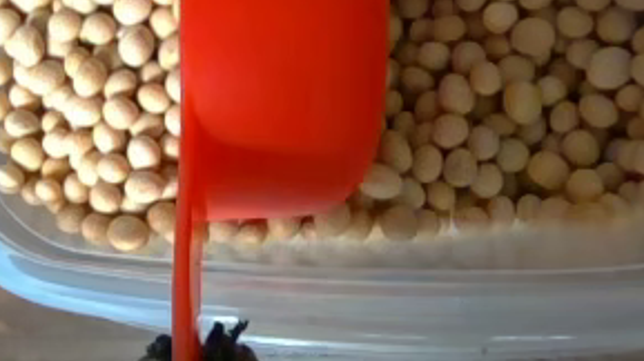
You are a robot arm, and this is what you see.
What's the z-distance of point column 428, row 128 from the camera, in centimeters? 14.3 cm.
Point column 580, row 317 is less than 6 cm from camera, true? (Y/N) N.
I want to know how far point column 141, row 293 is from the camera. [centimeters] 12.4 cm.
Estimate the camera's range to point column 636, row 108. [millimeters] 138 mm.
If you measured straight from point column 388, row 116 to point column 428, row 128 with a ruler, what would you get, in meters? 0.008 m.
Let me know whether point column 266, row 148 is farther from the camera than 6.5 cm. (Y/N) Y.
